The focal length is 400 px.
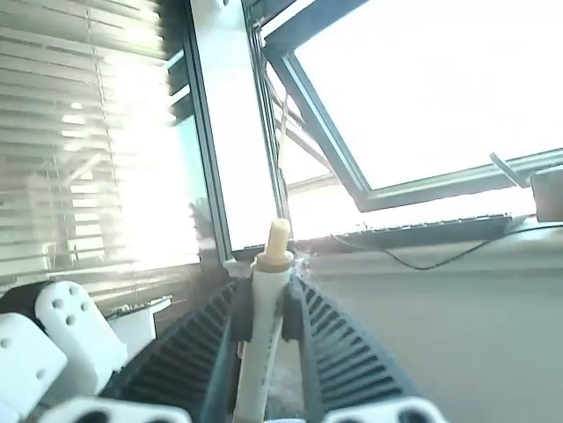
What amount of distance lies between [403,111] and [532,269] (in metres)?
0.458

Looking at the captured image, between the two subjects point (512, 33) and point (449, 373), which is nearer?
point (449, 373)

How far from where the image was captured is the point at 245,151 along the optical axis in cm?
74.6

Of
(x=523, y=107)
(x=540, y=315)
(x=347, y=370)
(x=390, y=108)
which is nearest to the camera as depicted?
(x=347, y=370)

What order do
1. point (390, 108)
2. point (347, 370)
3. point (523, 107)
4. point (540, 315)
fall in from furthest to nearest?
1. point (390, 108)
2. point (523, 107)
3. point (540, 315)
4. point (347, 370)

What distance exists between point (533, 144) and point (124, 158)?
2.233 ft

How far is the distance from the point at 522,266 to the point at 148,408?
0.406m

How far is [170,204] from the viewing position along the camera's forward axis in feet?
2.283

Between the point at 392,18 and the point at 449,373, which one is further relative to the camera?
the point at 392,18

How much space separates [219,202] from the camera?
70.1 cm

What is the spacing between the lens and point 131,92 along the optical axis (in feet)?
2.233

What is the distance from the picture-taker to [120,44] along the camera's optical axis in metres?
0.675

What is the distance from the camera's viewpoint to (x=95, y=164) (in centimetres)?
63.5

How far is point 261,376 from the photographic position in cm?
13.7

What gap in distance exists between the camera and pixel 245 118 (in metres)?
0.754

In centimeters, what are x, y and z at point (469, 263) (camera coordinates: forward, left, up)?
(42.4, -18.7, -5.6)

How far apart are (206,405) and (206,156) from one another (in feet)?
2.133

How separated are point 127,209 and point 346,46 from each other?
501mm

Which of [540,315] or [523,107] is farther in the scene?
[523,107]

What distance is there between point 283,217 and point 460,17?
0.451m

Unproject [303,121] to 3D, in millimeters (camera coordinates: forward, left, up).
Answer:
(867, -23, 197)

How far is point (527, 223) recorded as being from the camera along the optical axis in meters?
0.393

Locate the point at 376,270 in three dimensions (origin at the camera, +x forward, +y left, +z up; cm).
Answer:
(49.6, -10.3, -7.3)
